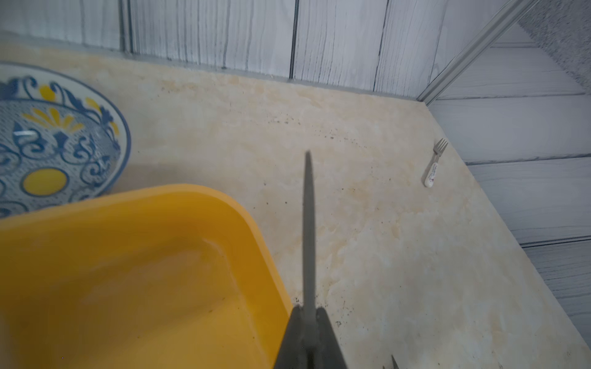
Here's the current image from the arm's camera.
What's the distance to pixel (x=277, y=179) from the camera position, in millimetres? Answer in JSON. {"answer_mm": 259}
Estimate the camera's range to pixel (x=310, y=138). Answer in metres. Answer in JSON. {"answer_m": 0.321}
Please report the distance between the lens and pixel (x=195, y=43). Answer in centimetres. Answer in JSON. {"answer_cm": 28.7}
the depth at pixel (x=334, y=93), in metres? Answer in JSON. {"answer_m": 0.407}
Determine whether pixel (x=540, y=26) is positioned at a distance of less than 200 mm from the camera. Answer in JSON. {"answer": false}
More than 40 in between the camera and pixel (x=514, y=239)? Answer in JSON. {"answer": false}
